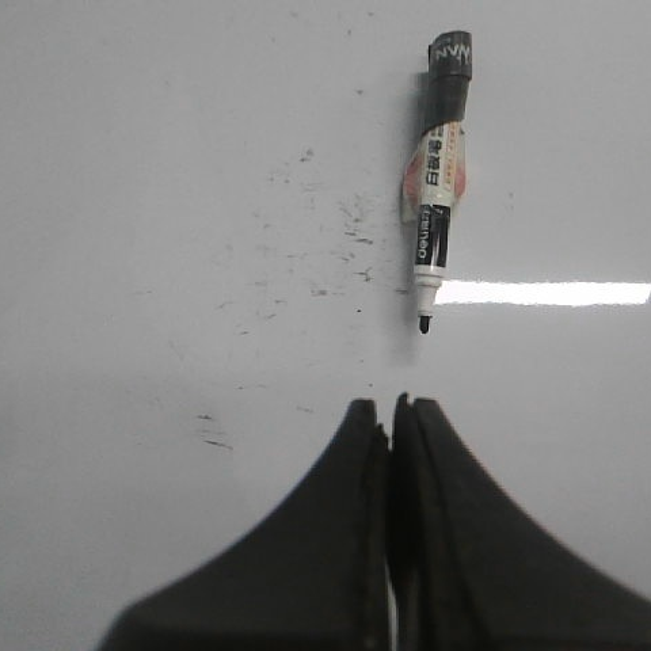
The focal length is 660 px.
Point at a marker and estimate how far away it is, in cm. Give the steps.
Location: (433, 186)
Edge pixels: (415, 284), (462, 31)
Span in the image = √((462 - 415)² + (284 - 31)²) = 257 px
Actual span ≈ 11.7 cm
Distance = focal length · actual span / span in the image = 660 · 11.7 / 257 = 30.0 cm
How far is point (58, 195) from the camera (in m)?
0.324
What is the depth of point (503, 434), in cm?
32.0
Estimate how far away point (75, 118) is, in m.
0.326
